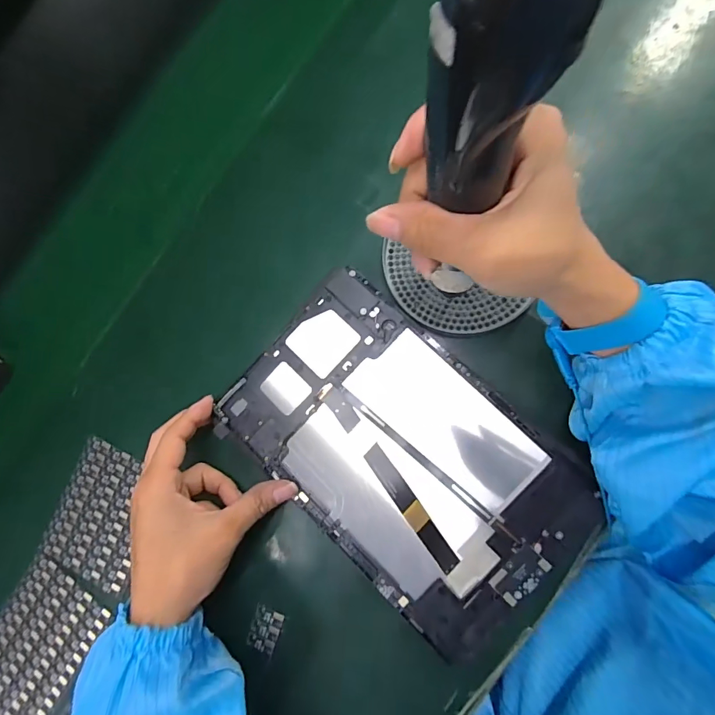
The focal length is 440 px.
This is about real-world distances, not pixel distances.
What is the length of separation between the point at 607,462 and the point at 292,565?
8.99 inches

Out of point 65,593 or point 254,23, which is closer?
point 65,593

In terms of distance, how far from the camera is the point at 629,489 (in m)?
0.248

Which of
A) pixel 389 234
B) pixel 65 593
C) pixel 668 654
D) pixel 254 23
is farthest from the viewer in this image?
pixel 254 23

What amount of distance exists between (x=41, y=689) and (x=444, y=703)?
307 millimetres

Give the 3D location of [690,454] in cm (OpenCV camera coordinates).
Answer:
(17.9, 5.2, 23.7)

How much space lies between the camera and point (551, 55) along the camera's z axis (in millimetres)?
121

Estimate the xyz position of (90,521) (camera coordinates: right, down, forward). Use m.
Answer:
(-0.209, 0.129, 0.346)

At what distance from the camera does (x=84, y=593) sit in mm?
342

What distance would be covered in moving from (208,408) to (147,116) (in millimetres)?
267

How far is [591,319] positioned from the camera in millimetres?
227

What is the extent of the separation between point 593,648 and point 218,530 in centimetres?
26.7

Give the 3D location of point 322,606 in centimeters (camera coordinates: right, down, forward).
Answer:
(-2.6, 18.3, 32.4)

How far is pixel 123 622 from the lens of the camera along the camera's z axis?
0.864 feet

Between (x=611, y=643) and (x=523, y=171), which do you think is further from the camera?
(x=611, y=643)

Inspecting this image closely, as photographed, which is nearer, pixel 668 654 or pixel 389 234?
pixel 389 234

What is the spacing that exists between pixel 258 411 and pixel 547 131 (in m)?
0.245

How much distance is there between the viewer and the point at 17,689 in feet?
1.125

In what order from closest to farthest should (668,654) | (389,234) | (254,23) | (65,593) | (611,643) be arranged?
(389,234) < (668,654) < (611,643) < (65,593) < (254,23)

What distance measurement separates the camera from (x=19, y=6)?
0.428m

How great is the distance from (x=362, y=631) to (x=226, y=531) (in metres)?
0.129

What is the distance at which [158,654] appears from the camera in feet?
0.809

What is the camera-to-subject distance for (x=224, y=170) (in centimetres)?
37.5
